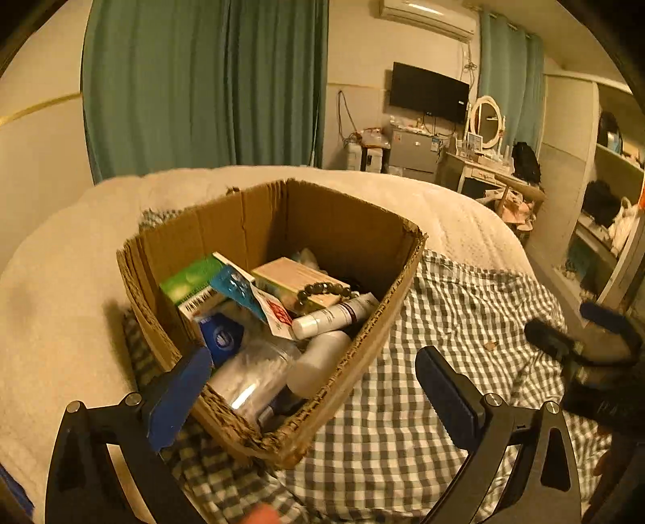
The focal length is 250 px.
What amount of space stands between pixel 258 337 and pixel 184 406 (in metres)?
0.15

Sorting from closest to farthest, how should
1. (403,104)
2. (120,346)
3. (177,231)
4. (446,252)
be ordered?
(120,346) → (177,231) → (446,252) → (403,104)

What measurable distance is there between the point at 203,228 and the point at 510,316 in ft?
1.68

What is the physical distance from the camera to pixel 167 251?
245mm

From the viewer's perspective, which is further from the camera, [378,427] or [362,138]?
[362,138]

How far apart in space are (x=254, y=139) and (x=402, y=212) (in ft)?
6.90

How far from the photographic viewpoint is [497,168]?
5.193 ft

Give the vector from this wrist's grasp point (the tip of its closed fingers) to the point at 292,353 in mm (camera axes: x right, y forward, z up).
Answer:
(-19, 88, -36)

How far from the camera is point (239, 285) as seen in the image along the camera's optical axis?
0.23 m

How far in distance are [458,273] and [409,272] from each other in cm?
26.6

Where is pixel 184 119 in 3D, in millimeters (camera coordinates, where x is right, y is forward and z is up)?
(-873, 1269, 1058)

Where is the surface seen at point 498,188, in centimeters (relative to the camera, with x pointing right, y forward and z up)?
(149.2, 148.6, 70.3)

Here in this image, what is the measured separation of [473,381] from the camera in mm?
258

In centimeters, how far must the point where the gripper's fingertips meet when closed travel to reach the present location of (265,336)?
10.5

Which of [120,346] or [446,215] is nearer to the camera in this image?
[120,346]

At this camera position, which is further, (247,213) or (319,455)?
(247,213)

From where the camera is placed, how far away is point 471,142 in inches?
64.54

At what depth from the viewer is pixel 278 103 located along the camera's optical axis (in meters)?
1.84

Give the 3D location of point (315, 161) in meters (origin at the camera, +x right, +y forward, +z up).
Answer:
(0.024, 2.144, 1.065)

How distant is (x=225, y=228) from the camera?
12.12 inches

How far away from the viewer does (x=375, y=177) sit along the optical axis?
0.62 metres

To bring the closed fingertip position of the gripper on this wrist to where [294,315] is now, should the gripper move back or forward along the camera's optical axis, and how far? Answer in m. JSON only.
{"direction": "forward", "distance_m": 0.124}

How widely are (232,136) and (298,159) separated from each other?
682 millimetres

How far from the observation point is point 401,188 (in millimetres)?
575

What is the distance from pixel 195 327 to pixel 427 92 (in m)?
2.37

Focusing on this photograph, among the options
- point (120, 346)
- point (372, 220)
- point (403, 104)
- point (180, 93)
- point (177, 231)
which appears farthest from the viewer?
point (403, 104)

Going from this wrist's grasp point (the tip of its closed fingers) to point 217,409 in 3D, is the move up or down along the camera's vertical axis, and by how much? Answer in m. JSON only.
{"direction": "down", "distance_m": 0.028}
